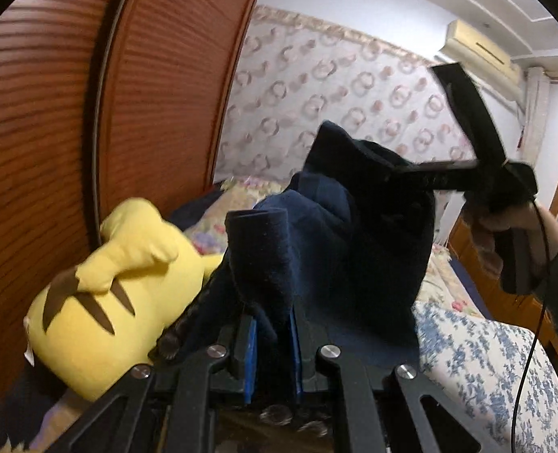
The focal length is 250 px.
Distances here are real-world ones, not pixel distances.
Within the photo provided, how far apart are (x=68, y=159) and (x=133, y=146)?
192mm

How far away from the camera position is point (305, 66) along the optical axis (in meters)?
1.657

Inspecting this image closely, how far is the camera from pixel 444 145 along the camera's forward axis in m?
1.693

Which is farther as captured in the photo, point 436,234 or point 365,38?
point 436,234

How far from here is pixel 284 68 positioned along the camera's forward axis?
1686mm

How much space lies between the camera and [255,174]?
2.077m

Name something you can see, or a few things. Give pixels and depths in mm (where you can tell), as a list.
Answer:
- yellow plush toy [115, 294]: 286 mm
- small navy blue garment [342, 246]
- dark patterned cloth [289, 420]
- blue-flowered white sheet [488, 359]

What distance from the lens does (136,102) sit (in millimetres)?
471

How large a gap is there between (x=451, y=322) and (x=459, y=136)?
209.2 cm

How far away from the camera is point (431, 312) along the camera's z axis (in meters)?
0.297

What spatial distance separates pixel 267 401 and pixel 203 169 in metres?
1.056

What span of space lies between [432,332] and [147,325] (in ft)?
1.301

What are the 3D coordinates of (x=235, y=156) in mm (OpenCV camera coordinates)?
(-365, -595, 2039)

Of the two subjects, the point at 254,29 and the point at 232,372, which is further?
the point at 254,29

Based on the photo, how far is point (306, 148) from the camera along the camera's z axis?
1934mm

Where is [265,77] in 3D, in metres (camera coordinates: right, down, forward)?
(-0.101, -1.192, 1.730)

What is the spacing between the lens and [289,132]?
74.74 inches

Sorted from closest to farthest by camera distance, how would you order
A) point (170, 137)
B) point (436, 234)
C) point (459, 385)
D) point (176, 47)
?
1. point (459, 385)
2. point (176, 47)
3. point (170, 137)
4. point (436, 234)
